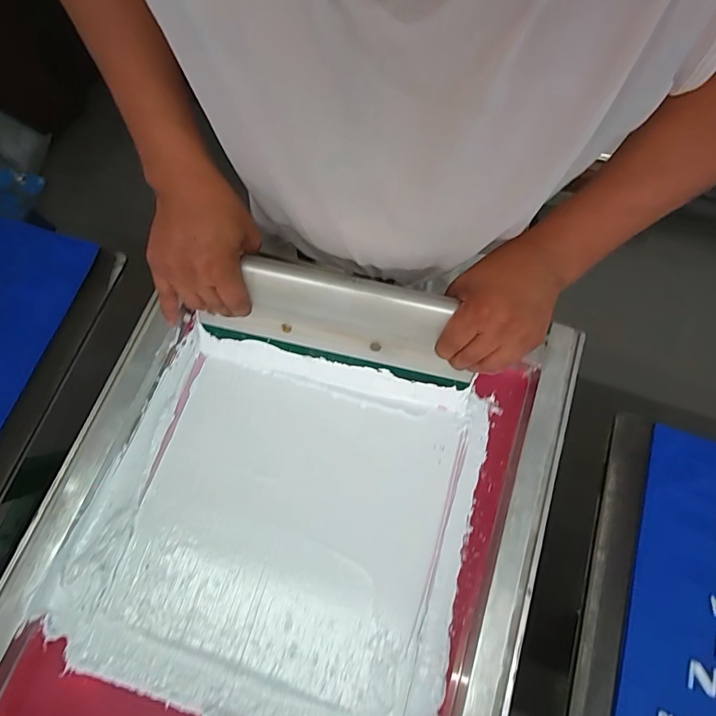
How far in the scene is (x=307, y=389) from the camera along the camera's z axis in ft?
1.54

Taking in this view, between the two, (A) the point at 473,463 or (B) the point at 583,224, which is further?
(A) the point at 473,463

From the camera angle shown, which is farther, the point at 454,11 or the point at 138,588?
the point at 138,588

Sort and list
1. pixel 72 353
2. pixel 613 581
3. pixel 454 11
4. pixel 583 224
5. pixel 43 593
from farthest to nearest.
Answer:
pixel 72 353
pixel 613 581
pixel 43 593
pixel 583 224
pixel 454 11

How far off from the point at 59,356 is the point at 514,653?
0.56 m

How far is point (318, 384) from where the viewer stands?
1.538 feet

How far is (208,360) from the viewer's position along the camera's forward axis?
1.548ft

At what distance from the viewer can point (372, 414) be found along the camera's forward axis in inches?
18.07

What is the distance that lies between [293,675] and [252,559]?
0.357ft

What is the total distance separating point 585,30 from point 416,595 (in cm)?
43.4

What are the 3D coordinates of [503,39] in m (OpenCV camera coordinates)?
(0.058, -0.128, 0.171)

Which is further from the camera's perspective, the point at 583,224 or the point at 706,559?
the point at 706,559

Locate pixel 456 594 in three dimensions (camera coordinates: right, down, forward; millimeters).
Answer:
(98, 236, 405)

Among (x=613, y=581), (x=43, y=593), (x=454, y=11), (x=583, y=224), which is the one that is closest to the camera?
(x=454, y=11)

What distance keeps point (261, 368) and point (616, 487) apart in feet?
1.34

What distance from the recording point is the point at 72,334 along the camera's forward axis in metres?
0.47

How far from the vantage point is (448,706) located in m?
0.37

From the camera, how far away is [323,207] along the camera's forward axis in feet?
1.01

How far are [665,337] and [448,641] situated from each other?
188.0cm

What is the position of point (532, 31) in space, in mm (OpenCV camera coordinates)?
(68, -128, 166)

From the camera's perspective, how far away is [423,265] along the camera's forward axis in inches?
15.01

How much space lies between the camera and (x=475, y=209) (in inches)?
10.82

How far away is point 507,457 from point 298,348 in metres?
0.26
